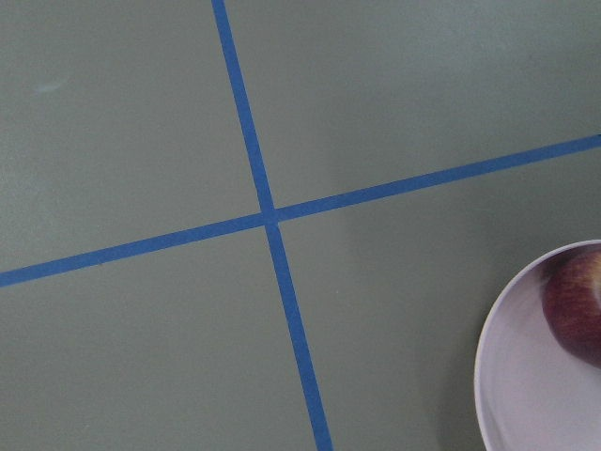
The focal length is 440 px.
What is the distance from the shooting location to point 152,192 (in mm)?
321

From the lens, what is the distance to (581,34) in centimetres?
36.0

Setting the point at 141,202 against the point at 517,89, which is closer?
the point at 141,202

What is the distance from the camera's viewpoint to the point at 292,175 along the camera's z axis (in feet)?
1.072

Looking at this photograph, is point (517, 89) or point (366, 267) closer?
point (366, 267)

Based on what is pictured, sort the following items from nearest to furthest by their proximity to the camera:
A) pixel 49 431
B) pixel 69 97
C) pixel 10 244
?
pixel 49 431, pixel 10 244, pixel 69 97

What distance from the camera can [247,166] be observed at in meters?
0.327

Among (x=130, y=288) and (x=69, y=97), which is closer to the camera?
(x=130, y=288)

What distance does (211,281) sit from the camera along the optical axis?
30.7 centimetres

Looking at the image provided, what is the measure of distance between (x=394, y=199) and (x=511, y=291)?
0.330 ft

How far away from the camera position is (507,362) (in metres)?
0.292

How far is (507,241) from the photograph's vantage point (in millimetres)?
319

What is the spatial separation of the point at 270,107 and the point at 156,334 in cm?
18.7

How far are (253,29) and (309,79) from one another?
0.064 metres

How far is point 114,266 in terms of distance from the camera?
0.308 m

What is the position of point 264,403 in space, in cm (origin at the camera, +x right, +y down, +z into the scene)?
(-2.4, 11.7, 29.0)

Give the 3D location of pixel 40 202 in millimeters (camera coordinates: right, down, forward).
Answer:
(-189, -18, 317)

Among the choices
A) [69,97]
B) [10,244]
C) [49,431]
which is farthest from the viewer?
[69,97]

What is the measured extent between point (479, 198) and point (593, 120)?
117 millimetres

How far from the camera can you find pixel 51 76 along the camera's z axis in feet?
1.116

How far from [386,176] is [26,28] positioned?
0.311 m

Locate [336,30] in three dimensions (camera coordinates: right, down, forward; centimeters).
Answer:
(3.0, -16.1, 35.6)

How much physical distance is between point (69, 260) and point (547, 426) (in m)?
0.343
